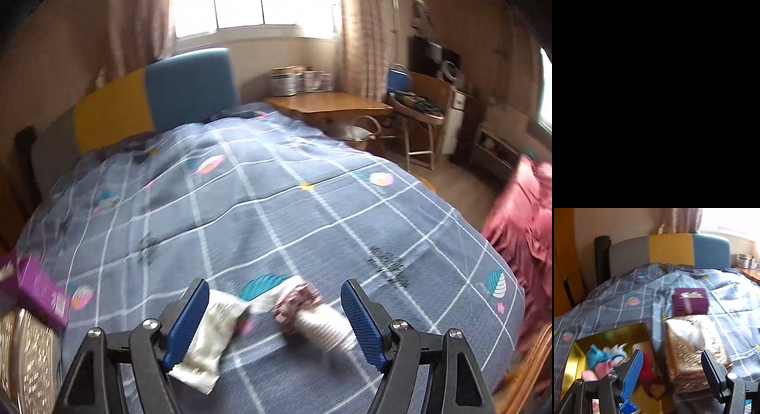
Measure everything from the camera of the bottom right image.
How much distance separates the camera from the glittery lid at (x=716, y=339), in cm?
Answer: roughly 22.6 cm
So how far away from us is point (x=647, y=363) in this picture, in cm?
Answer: roughly 26.8 cm
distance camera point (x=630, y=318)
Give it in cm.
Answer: roughly 50.7 cm
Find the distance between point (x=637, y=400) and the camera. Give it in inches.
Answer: roughly 8.9 in
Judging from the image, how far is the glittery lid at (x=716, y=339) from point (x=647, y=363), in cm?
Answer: roughly 16.5 cm
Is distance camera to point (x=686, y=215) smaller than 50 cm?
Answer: no
